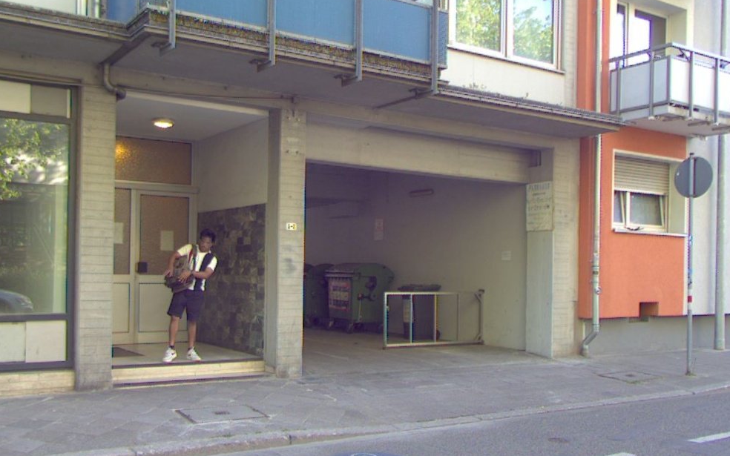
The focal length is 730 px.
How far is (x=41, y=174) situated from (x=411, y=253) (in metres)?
8.57

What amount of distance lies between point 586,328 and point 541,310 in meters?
0.83

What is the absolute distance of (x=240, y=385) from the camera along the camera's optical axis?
837cm

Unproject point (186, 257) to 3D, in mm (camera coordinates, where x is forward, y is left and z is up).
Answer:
(9034, 2257, -360)

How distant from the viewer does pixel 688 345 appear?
14198 millimetres

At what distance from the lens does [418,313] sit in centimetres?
1451

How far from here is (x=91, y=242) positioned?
789 centimetres

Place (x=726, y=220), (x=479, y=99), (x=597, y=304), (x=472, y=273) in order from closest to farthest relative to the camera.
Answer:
1. (x=479, y=99)
2. (x=597, y=304)
3. (x=472, y=273)
4. (x=726, y=220)

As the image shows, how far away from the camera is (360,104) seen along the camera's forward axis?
1025 centimetres

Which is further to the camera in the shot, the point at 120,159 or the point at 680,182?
the point at 680,182

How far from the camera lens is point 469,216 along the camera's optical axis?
14.2 meters

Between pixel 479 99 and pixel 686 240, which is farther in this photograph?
pixel 686 240

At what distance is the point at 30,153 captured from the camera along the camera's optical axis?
30.4 ft

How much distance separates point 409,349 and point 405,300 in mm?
2762

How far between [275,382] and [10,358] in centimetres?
305

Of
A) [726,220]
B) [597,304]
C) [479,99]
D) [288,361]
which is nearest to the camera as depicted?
[288,361]

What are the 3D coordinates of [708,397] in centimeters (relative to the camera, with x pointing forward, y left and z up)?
(957, -421, -204)

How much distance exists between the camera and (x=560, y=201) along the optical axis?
12.8m

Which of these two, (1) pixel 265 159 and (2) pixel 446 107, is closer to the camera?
(1) pixel 265 159

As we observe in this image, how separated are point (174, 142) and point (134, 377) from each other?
469 centimetres

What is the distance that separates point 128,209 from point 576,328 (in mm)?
7710

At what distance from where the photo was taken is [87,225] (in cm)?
788

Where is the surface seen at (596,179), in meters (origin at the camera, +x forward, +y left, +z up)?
(13.11, -3.89, 0.78)
